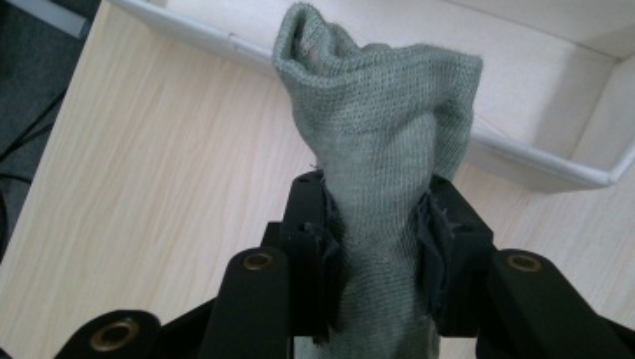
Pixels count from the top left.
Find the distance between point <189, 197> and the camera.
Along the camera's viewing axis, point <189, 197> is 36.3 cm out.
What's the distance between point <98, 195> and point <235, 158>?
The segment joining point <98, 195> and point <235, 158> has a length of 16.3 cm.
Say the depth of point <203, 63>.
The distance between the lens and point <203, 63> is 36.6 cm.
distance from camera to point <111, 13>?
The photo places point <111, 13> at a depth of 41.0 cm.
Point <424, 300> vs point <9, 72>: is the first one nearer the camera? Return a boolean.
True
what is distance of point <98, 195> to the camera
The estimated depth of point <98, 195> from the camera is 40.1 cm.
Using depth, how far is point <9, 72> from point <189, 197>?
As the crow flies, point <9, 72> to point <189, 197> is 151.6 cm.
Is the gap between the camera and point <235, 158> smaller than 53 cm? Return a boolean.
True
